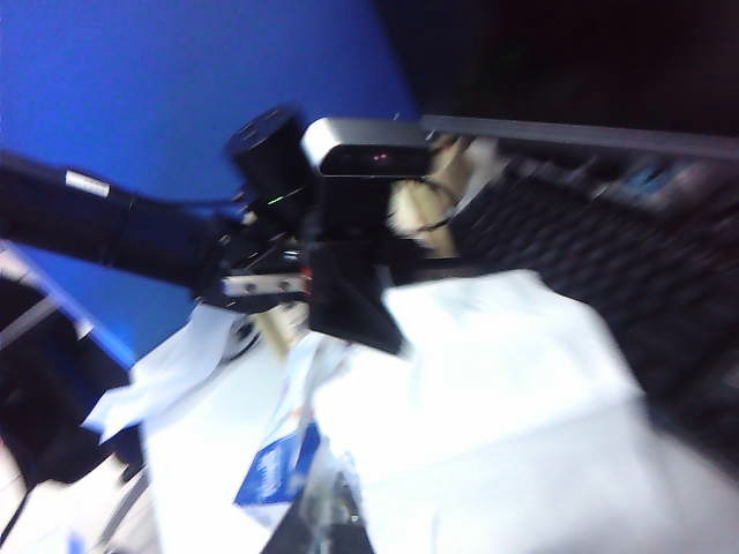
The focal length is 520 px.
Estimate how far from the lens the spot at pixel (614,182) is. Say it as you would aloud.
Four hundred sixty millimetres.
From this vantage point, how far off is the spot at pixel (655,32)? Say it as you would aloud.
Two hundred sixty-one millimetres.
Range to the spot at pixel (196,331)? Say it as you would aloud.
Six hundred twenty-five millimetres.
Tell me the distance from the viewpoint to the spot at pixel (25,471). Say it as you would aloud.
One thousand one hundred twelve millimetres.
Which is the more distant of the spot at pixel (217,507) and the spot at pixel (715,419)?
The spot at pixel (217,507).
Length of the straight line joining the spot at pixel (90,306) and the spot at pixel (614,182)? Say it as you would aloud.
Five hundred ninety-eight millimetres.
